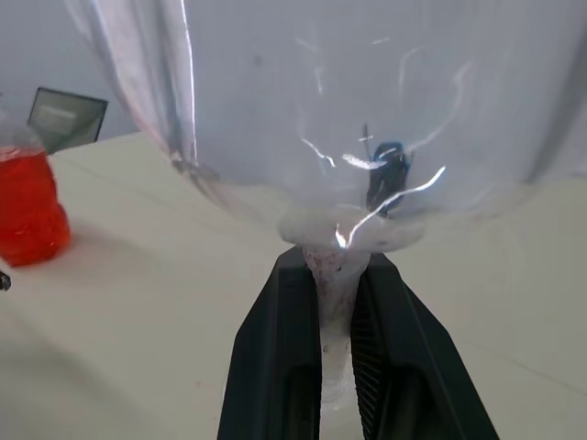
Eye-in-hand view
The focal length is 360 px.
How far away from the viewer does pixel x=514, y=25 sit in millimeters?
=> 83 mm
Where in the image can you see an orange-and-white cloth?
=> Not in view
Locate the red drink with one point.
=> x=28, y=207
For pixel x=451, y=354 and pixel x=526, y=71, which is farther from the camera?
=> Pixel x=526, y=71
